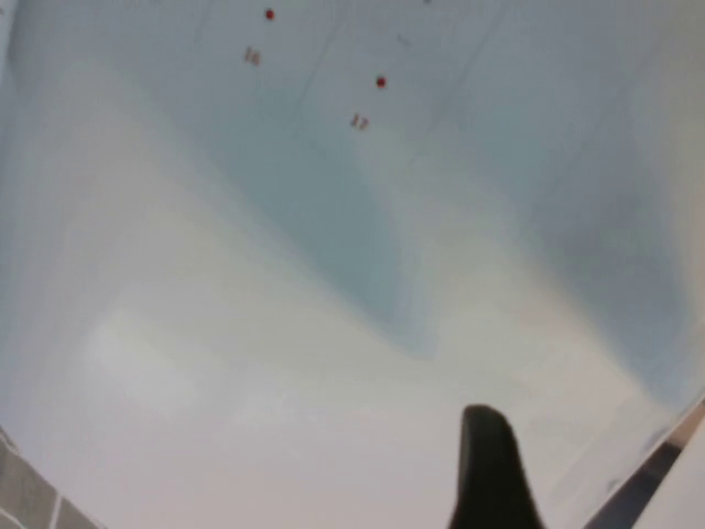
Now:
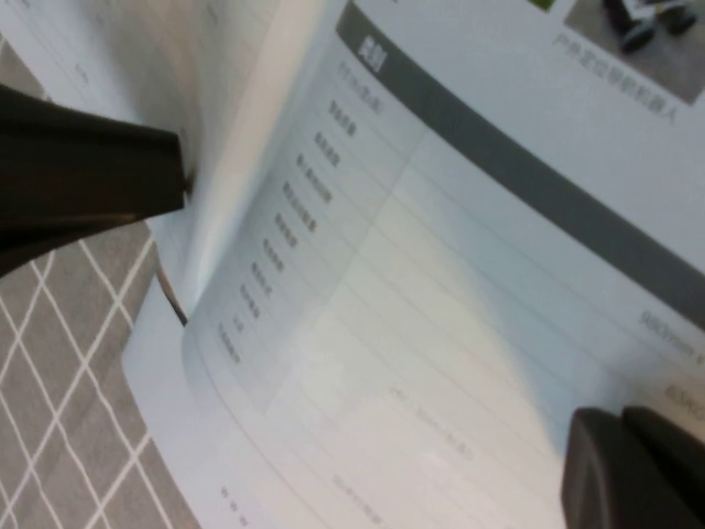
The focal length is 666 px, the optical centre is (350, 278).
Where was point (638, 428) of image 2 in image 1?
on the gripper
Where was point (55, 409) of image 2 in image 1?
out of view
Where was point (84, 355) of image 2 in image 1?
out of view
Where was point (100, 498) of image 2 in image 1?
out of view
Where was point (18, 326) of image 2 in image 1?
out of view
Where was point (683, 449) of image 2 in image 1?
on the gripper
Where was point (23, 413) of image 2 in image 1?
out of view
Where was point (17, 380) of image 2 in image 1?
out of view
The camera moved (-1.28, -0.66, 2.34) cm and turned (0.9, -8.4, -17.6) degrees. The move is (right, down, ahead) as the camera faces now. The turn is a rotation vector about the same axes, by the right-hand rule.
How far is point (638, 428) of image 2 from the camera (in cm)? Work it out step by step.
Same point in image 1: it moves with the camera, so can't triangulate
Depth: about 10.6 cm
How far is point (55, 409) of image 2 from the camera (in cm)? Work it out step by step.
Same point in image 1: out of view, so can't triangulate
Depth: about 31.0 cm
